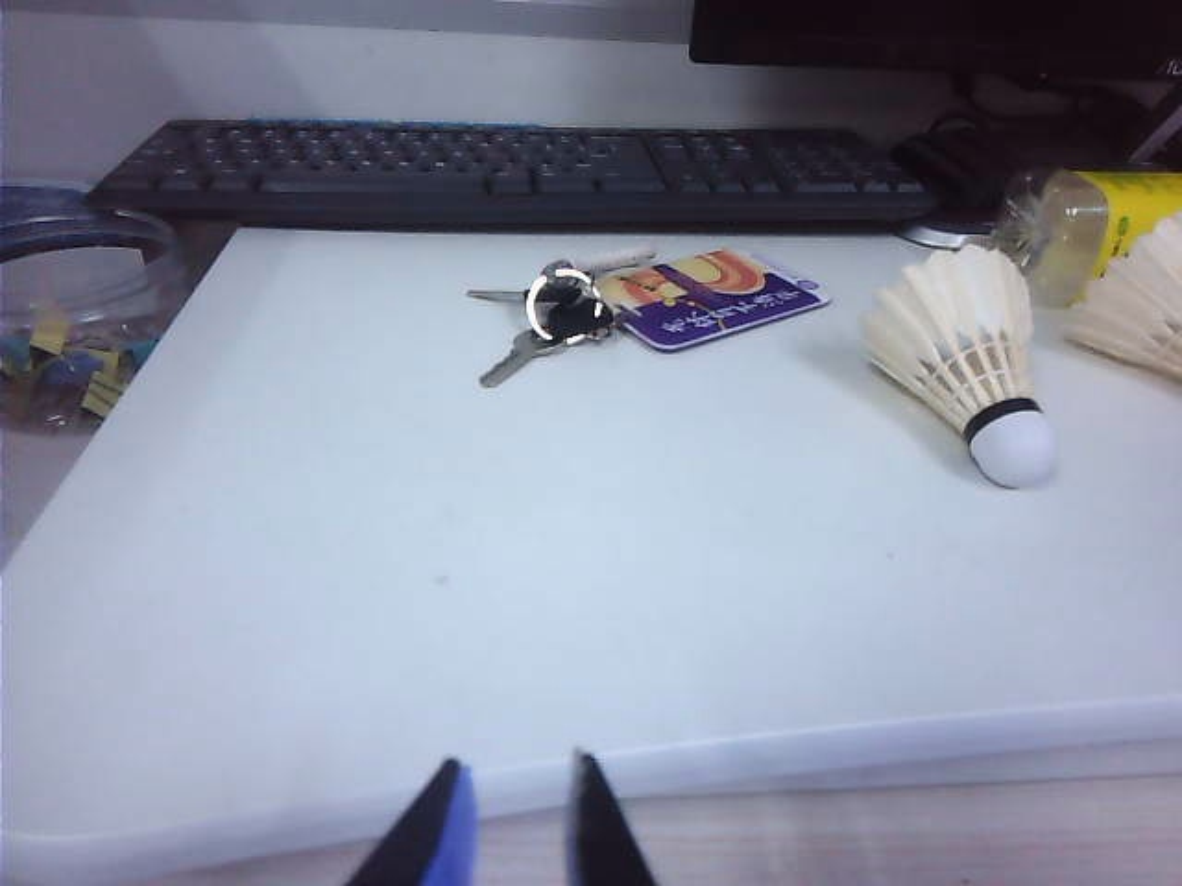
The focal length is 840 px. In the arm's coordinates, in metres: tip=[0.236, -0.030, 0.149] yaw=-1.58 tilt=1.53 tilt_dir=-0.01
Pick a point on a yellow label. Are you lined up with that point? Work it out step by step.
Yellow label: pixel (1142, 198)
Spot straight below the gripper: below the image
Gap right in the image: about 0.260 m
Gap up in the image: about 0.341 m
Image right, in the arm's axes = (cos(yaw), sin(yaw)) = (cos(-1.58), sin(-1.58)) = (-0.009, -1.000)
Image up, in the arm's axes = (-sin(yaw), cos(yaw)) = (1.000, -0.009)
Move = gap right * image right + gap up * image up = 0.260 * (-0.009, -1.000) + 0.341 * (1.000, -0.009) = (0.339, -0.263) m
Target = tip + move = (0.236, -0.030) + (0.339, -0.263) = (0.575, -0.293) m
Length of the move = sqrt(0.339^2 + (-0.263)^2) = 0.429 m
Lined up (within 0.02 m)? 0.429 >= 0.02, so no
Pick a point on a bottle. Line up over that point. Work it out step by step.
Bottle: pixel (1064, 220)
Spot straight below the gripper: below the image
Gap right in the image: about 0.227 m
Gap up in the image: about 0.341 m
Image right, in the arm's axes = (cos(yaw), sin(yaw)) = (cos(-1.58), sin(-1.58)) = (-0.009, -1.000)
Image up, in the arm's axes = (-sin(yaw), cos(yaw)) = (1.000, -0.009)
Move = gap right * image right + gap up * image up = 0.227 * (-0.009, -1.000) + 0.341 * (1.000, -0.009) = (0.339, -0.230) m
Target = tip + move = (0.236, -0.030) + (0.339, -0.230) = (0.575, -0.260) m
Length of the move = sqrt(0.339^2 + (-0.230)^2) = 0.410 m
Lined up to begin with (within 0.02 m)? 0.410 >= 0.02, so no
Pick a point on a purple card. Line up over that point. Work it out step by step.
Purple card: pixel (695, 299)
Spot straight below the gripper: below the image
Gap right in the image: about 0.051 m
Gap up in the image: about 0.305 m
Image right, in the arm's axes = (cos(yaw), sin(yaw)) = (cos(-1.58), sin(-1.58)) = (-0.009, -1.000)
Image up, in the arm's axes = (-sin(yaw), cos(yaw)) = (1.000, -0.009)
Move = gap right * image right + gap up * image up = 0.051 * (-0.009, -1.000) + 0.305 * (1.000, -0.009) = (0.305, -0.054) m
Target = tip + move = (0.236, -0.030) + (0.305, -0.054) = (0.541, -0.084) m
Length of the move = sqrt(0.305^2 + (-0.054)^2) = 0.310 m
Lined up to begin with (within 0.02 m)? 0.310 >= 0.02, so no
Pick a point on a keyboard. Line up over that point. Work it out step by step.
Keyboard: pixel (281, 174)
Spot straight below the gripper: below the image
Gap right in the image: about -0.164 m
Gap up in the image: about 0.390 m
Image right, in the arm's axes = (cos(yaw), sin(yaw)) = (cos(-1.58), sin(-1.58)) = (-0.009, -1.000)
Image up, in the arm's axes = (-sin(yaw), cos(yaw)) = (1.000, -0.009)
Move = gap right * image right + gap up * image up = -0.164 * (-0.009, -1.000) + 0.390 * (1.000, -0.009) = (0.391, 0.160) m
Target = tip + move = (0.236, -0.030) + (0.391, 0.160) = (0.627, 0.130) m
Length of the move = sqrt(0.391^2 + 0.160^2) = 0.422 m
Lined up to begin with (within 0.02 m)? 0.422 >= 0.02, so no
